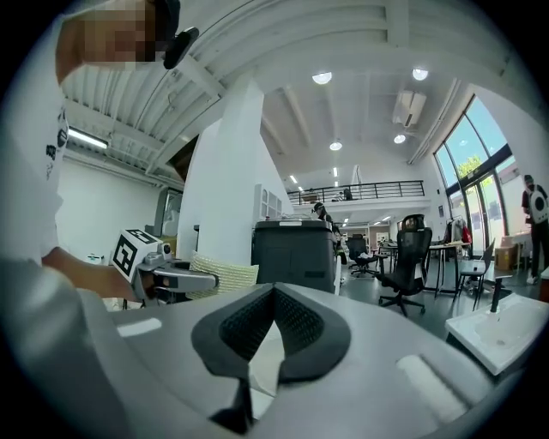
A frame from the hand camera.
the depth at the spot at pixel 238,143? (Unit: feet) 2.3
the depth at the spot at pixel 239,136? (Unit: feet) 2.3
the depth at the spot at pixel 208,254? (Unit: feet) 2.0
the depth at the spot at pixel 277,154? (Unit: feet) 20.0
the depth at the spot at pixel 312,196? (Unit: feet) 19.6
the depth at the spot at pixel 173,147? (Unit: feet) 5.3
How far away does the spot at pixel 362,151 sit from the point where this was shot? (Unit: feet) 15.9
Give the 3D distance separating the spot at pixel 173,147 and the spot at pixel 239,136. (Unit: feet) 6.0
